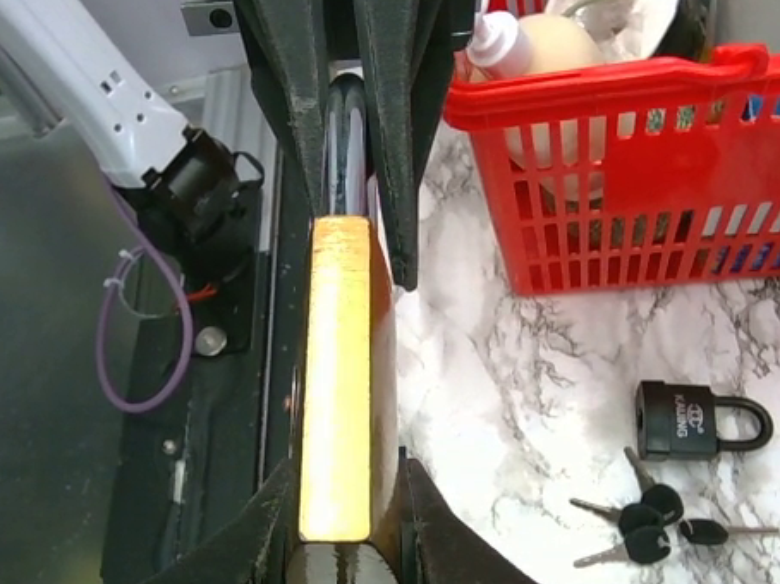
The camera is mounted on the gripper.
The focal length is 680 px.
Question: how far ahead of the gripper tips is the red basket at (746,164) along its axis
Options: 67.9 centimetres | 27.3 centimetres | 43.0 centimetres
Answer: 27.3 centimetres

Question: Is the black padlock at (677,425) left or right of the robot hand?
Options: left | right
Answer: right

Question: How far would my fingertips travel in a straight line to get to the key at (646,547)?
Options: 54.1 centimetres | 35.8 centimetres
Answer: 35.8 centimetres

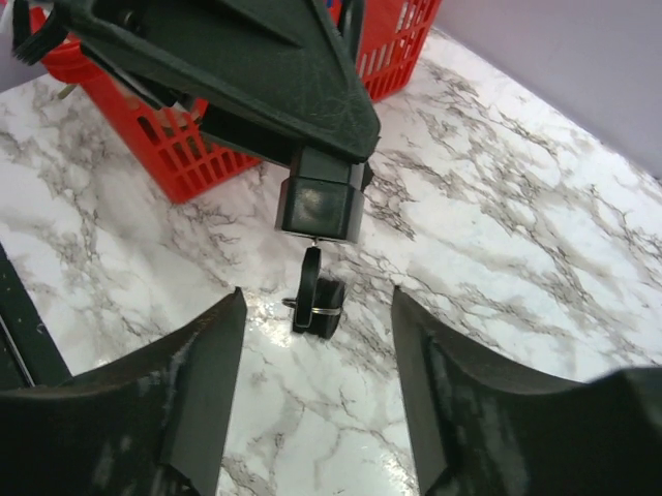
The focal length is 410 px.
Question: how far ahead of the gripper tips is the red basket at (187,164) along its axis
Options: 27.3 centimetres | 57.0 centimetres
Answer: 27.3 centimetres

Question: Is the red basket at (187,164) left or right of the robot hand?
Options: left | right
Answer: left

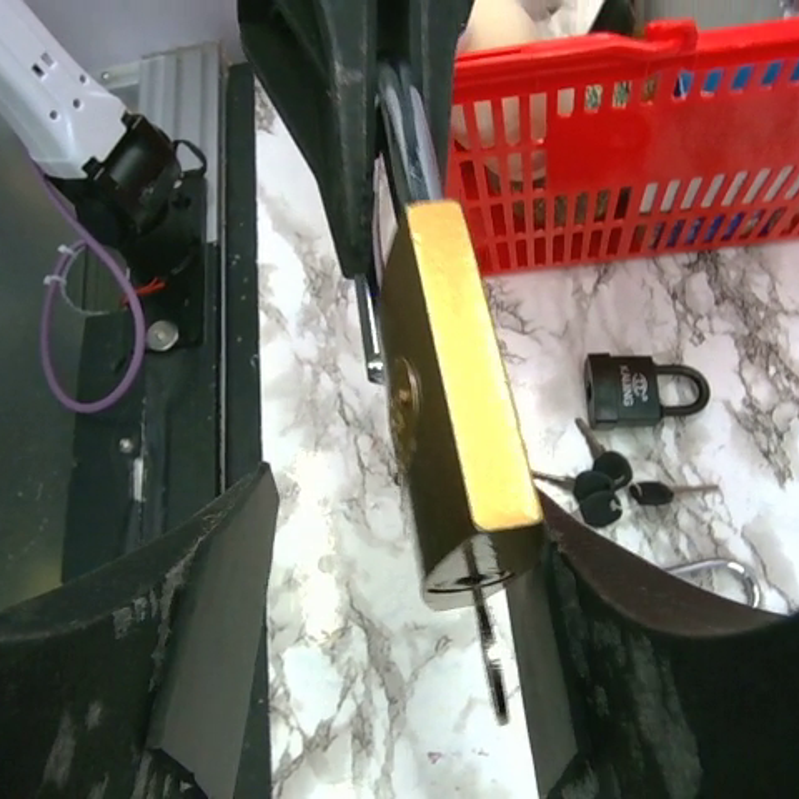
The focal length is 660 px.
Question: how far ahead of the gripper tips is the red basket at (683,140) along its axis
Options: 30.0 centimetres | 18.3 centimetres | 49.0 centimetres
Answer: 30.0 centimetres

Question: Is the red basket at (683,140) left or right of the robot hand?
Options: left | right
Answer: right

